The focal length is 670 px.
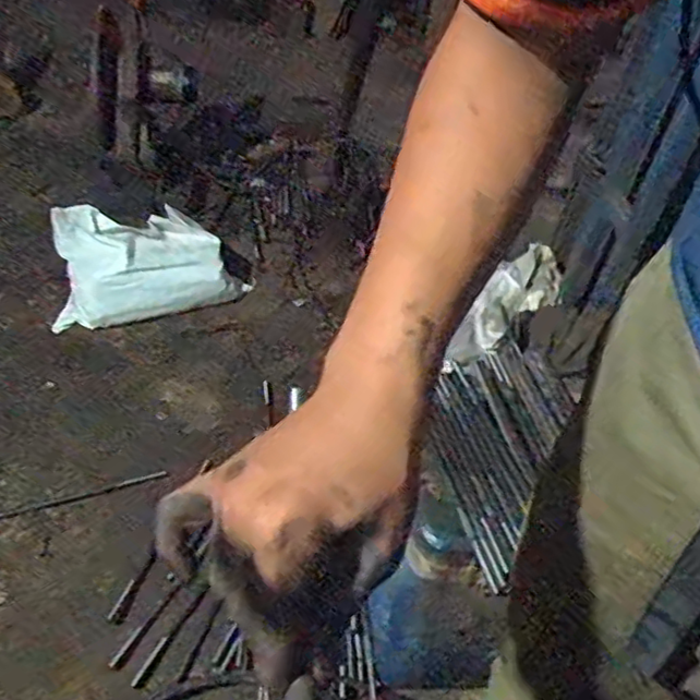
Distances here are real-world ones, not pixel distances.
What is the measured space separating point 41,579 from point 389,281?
3.364ft

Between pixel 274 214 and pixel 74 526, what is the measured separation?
41.33 inches

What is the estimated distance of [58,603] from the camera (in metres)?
1.092

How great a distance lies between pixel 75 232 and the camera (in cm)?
153.6

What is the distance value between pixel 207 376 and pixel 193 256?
0.292 metres

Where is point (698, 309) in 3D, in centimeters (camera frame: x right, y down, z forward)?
(18.0, -2.1, 34.6)

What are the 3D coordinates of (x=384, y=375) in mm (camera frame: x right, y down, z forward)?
(15, 11, 285)

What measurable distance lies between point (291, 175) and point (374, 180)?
264mm

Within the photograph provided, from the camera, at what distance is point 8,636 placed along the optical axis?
3.501ft

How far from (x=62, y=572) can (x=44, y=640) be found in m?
0.104

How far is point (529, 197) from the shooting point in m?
0.321

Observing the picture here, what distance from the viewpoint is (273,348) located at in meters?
1.677

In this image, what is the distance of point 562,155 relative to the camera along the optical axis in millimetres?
316

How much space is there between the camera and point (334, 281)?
183.0 centimetres

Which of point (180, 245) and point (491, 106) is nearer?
point (491, 106)

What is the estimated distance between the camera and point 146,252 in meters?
1.588

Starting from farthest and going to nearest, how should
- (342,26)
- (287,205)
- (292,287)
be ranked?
1. (287,205)
2. (292,287)
3. (342,26)

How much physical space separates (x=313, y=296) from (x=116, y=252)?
1.686 feet

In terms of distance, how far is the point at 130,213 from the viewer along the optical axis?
151.2cm

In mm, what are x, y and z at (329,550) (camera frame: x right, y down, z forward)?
(-8, 75, 252)

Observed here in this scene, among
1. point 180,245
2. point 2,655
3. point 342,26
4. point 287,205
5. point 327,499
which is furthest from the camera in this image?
point 287,205

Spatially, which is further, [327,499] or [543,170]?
[543,170]

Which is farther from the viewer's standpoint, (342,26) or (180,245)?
(180,245)
